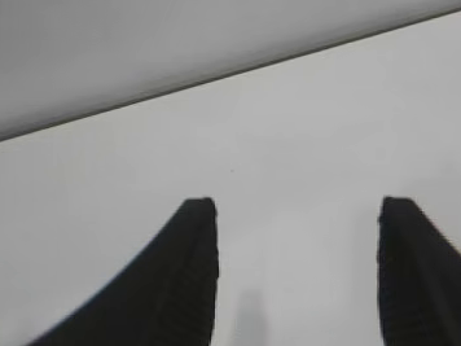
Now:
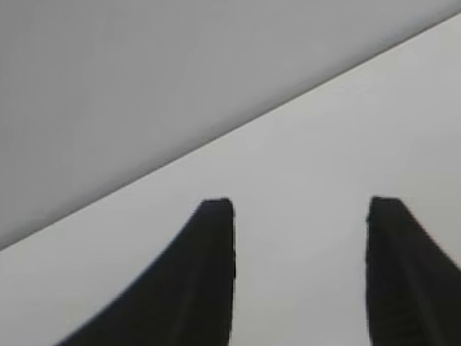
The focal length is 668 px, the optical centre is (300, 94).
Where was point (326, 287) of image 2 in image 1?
hidden
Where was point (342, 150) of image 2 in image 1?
[456, 116]
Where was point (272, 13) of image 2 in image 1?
out of view
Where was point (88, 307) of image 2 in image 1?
[59, 271]
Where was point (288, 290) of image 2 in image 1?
[363, 315]
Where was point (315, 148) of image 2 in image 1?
[418, 102]
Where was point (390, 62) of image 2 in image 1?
out of view
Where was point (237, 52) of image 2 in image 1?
out of view
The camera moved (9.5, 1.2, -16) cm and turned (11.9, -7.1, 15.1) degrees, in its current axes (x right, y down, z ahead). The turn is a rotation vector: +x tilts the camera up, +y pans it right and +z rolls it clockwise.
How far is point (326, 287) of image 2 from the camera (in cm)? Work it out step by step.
In image 1: hidden, so can't triangulate
Depth by eye ≈ 40.4 cm
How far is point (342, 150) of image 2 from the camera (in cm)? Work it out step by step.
In image 1: (456, 116)
Lens distortion: small
With the camera's turn undone = (456, 116) rotated by (-11.9, 7.1, -15.1) degrees = (570, 204)
Parallax in x = 570 - 342 = 228 px
Pixels from centre = 570 - 300 = 270 px
Depth = (focal length × move right - pixels from centre × move ahead) / parallax = (668 × 9.5 - 270 × (-16)) / 228 = (6346 - (-4320)) / 228 = 10666 / 228 = 46.8 cm
